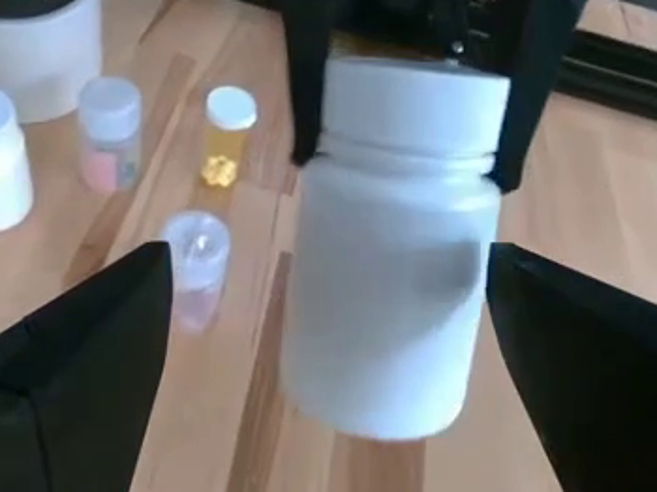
Discarding the one that sits lower in the picture, which of the white ribbed cap located at [410, 106] or the bottle located at [402, 196] is kept?
1. the white ribbed cap
2. the bottle
Answer: 1. the white ribbed cap
Turn the image a quarter turn anticlockwise: which of the bottle located at [402, 196] or the white ribbed cap located at [410, 106] is then nearer the left-hand edge?
1. the white ribbed cap
2. the bottle
Answer: 1. the white ribbed cap
